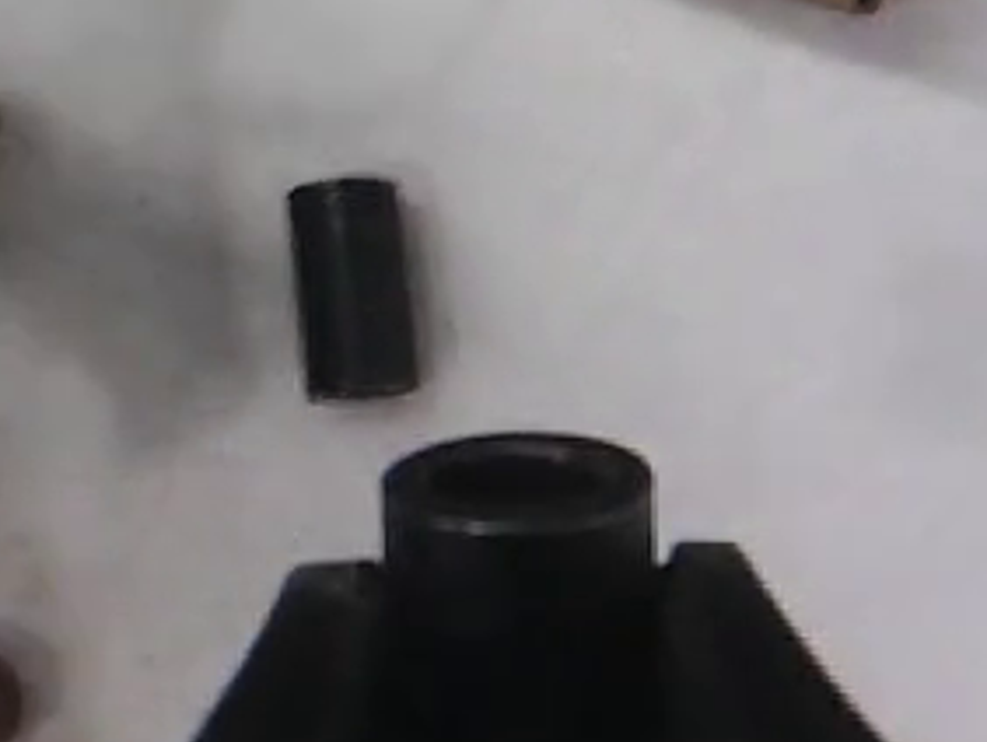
**The loose sleeve — how wide is it in reality? Use cm. Return JSON.**
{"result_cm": 1.8}

